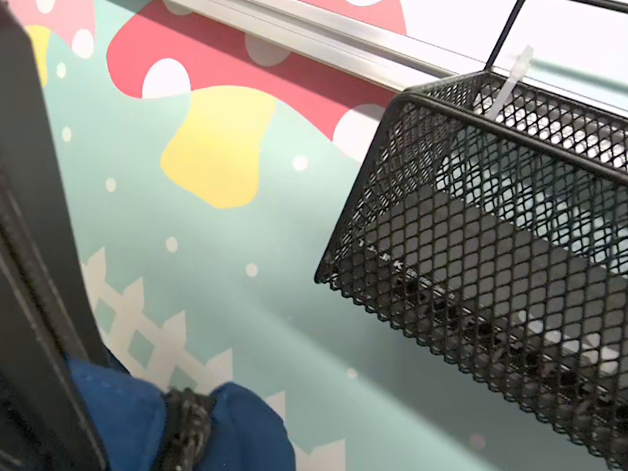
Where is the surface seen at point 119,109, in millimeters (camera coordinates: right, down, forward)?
(-198, -121, 478)

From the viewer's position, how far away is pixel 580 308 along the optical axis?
198 millimetres

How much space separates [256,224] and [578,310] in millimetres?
278

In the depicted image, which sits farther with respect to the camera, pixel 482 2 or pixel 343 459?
pixel 343 459

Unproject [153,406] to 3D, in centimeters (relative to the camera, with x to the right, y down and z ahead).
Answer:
(-2.8, 2.8, 8.1)

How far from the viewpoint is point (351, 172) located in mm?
406

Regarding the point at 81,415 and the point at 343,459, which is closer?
the point at 81,415

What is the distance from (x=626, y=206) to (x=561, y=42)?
19.9cm

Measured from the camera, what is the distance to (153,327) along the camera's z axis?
488 mm

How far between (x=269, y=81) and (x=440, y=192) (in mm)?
255

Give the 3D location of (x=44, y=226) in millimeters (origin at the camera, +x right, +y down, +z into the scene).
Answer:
(-44, -2, 73)

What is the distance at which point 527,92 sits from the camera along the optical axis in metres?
0.323

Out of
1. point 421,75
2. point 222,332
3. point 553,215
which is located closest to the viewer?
point 553,215

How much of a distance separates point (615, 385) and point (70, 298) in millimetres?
185

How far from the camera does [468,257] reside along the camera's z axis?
207mm

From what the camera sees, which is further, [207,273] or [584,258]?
[207,273]

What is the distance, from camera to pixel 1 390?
6.5 cm

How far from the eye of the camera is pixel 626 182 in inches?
7.02

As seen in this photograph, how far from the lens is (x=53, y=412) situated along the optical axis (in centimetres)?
7.2

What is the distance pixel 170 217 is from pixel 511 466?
0.328 m

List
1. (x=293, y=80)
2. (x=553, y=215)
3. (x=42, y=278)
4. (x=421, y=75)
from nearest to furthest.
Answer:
(x=42, y=278) → (x=553, y=215) → (x=421, y=75) → (x=293, y=80)

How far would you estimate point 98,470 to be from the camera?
0.264ft

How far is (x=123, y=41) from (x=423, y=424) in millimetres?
415
